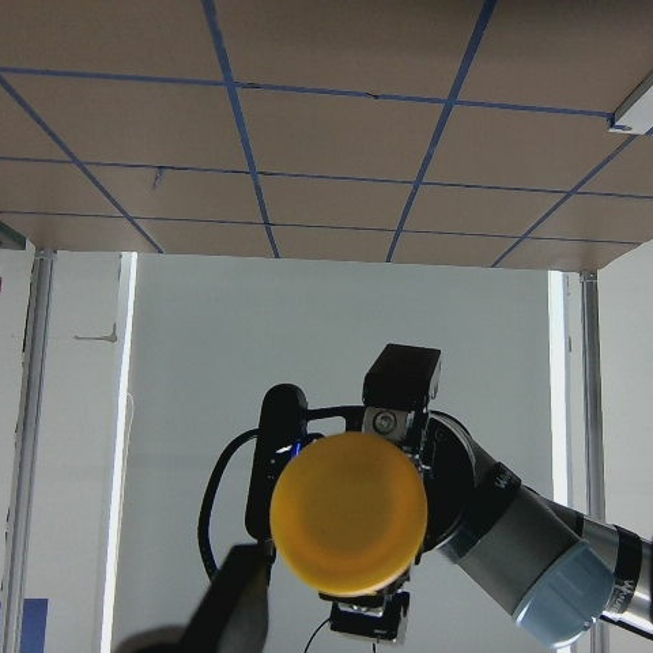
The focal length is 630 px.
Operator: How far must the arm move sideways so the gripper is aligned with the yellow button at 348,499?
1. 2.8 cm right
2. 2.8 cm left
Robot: 2
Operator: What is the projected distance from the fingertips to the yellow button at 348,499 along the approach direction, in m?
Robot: 0.007 m
